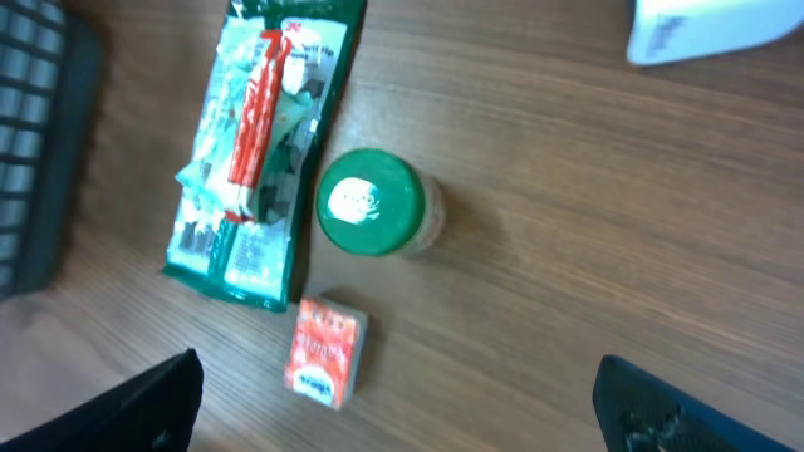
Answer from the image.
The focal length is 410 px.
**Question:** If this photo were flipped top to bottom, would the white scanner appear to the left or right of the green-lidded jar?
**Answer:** Right.

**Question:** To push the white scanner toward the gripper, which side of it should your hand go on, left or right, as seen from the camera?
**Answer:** Right.

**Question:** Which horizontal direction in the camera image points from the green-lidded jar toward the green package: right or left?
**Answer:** Left.

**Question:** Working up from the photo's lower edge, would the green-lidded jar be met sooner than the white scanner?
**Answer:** Yes.

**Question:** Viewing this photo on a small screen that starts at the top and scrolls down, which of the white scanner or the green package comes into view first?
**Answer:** The white scanner.

